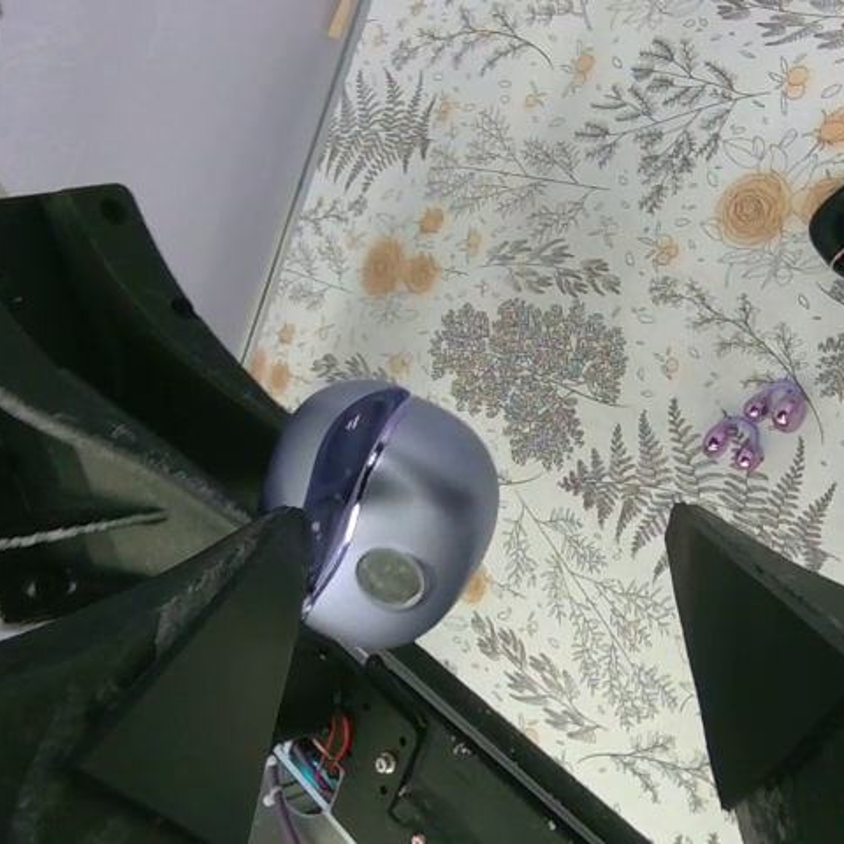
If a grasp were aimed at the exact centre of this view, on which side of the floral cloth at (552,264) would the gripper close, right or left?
left
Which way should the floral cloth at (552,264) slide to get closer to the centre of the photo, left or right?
left
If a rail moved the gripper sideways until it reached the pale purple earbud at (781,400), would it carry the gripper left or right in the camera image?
right
